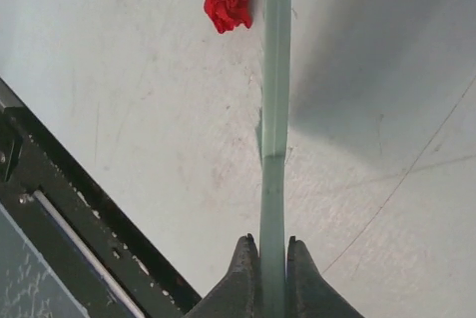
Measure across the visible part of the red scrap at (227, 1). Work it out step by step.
True span ≈ 2.9 cm
Endpoints: (206, 0), (249, 2)
Apparent span = √((249 - 206)² + (2 - 0)²) = 43 px
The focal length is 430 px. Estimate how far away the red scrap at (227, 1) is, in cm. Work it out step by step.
Distance = focal length × true span / apparent span = 430 × 2.9 / 43 = 29.0 cm
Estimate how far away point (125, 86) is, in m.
0.377
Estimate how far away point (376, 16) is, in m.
0.256
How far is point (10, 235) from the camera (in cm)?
53.4
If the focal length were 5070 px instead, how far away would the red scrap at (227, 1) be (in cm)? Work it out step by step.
Distance = focal length × true span / apparent span = 5070 × 2.9 / 43 = 341.9 cm
